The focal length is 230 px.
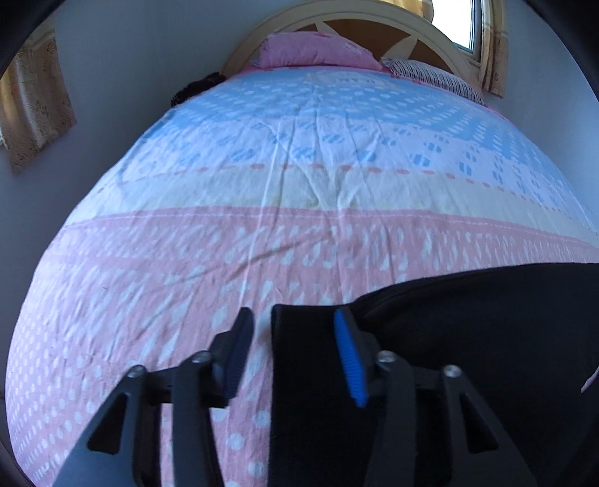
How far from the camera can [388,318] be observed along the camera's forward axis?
0.12m

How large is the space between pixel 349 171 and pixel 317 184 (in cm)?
4.0

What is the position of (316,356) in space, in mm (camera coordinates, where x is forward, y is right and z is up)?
(113, 13, -53)

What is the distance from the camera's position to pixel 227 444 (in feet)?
0.27

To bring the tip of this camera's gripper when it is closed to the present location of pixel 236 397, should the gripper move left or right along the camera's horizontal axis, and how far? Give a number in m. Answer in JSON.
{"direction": "left", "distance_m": 0.029}

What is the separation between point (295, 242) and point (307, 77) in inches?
29.80

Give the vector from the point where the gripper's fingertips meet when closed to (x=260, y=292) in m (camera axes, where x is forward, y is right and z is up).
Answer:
(0.009, -0.020, 0.012)

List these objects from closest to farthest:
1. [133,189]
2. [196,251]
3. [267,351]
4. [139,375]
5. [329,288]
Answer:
[139,375], [267,351], [329,288], [196,251], [133,189]

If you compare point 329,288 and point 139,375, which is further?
point 329,288

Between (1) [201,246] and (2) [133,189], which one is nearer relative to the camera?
(1) [201,246]

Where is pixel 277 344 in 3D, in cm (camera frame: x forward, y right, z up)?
(11.6, -0.8, -4.7)

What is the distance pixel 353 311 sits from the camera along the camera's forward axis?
126mm

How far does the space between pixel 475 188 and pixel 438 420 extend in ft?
0.88

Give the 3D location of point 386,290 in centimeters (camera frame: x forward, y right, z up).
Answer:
(13.2, 5.9, -2.1)

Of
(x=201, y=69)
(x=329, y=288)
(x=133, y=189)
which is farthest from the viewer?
(x=201, y=69)

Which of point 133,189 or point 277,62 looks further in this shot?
point 277,62

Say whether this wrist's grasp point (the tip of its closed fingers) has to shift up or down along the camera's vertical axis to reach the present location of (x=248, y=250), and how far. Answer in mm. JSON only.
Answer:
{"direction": "up", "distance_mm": 39}

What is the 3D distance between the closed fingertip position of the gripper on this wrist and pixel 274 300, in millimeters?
14

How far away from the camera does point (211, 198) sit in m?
0.20

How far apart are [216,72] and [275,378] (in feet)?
5.93

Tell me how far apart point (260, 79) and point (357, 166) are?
28.29 inches

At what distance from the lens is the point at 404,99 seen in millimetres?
464

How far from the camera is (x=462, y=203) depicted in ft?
0.61

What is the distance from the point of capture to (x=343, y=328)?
0.10 meters

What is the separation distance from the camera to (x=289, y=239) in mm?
164

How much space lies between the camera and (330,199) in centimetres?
19.0

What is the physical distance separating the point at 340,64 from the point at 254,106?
2.620 feet
